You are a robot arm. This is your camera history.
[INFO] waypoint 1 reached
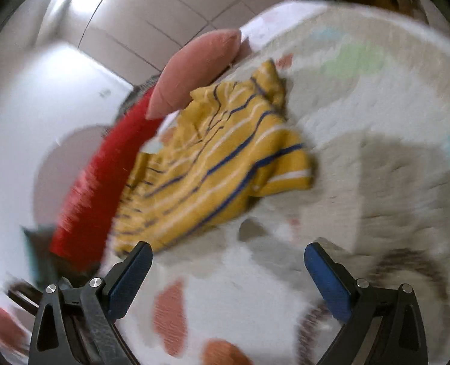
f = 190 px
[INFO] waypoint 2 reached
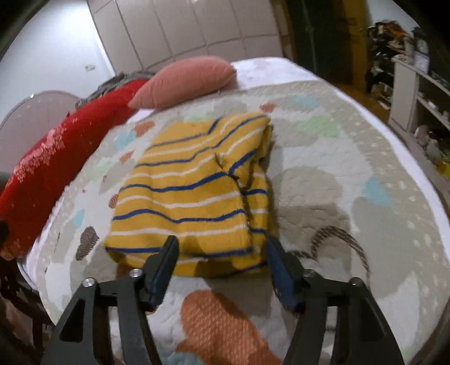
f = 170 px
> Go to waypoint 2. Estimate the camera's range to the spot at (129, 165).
Around 40.3 cm
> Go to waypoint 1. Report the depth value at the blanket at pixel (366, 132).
Around 13.0 cm
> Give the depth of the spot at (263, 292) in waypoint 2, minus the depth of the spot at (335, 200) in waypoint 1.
3.6 cm
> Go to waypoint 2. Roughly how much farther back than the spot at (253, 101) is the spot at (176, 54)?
Around 105.9 cm
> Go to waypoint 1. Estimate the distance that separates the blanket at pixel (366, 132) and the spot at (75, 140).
Around 196.5 cm
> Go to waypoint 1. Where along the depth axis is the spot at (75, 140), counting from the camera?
Around 130.6 cm
